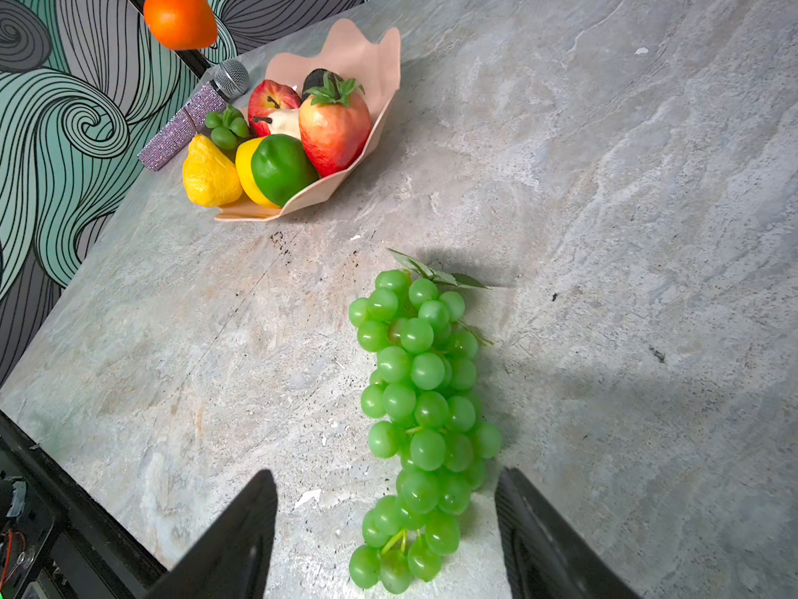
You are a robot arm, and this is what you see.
<question>If the camera turned away from the yellow lemon near (209, 175) by mistake, from which edge of the view would the yellow lemon near (209, 175) leave, right or left?</question>
<answer>left</answer>
<question>If a scanner bar swept this photo starting at its right side, which would it pass over later, the leaf near (466, 281) or the red apple near (273, 96)?</question>
<answer>the red apple</answer>
<question>Suppose the leaf near (466, 281) were placed in the red apple near (273, 96)'s spot. Would it appear smaller in the camera image than it does now?</question>
<answer>yes</answer>
<question>If I put my fingers on the right side of the leaf near (466, 281), from the camera's view, are they between the leaf near (466, 281) and the red apple near (273, 96)?</question>
<answer>no</answer>
<question>Would a line sliding down from the top of the photo reach the leaf near (466, 281) before the yellow lemon near (209, 175)?</question>
<answer>no</answer>
